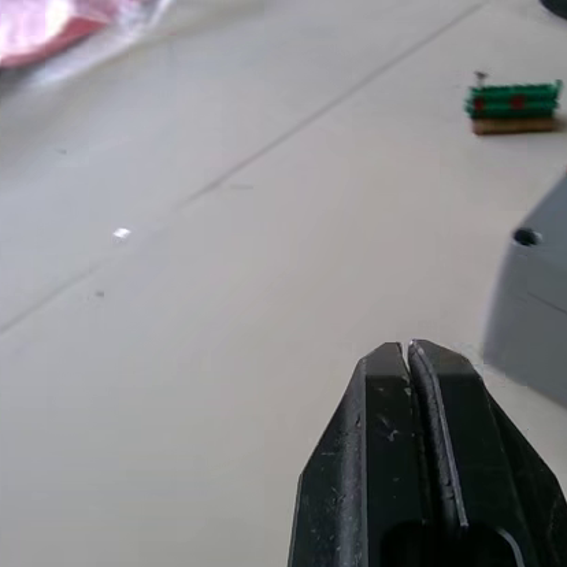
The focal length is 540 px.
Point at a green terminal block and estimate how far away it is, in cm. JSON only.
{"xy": [499, 108], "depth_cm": 27.4}
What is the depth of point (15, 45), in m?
0.322
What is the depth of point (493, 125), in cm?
27.7
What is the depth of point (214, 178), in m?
0.267
